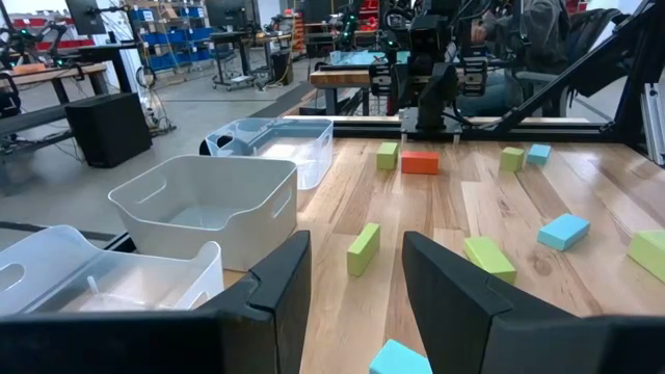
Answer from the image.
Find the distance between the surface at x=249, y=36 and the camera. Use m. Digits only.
5.04

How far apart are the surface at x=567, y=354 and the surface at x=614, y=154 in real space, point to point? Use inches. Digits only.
29

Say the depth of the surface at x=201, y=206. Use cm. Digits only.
50

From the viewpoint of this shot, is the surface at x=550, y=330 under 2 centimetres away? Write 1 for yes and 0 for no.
0

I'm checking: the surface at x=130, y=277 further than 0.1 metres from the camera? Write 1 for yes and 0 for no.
1

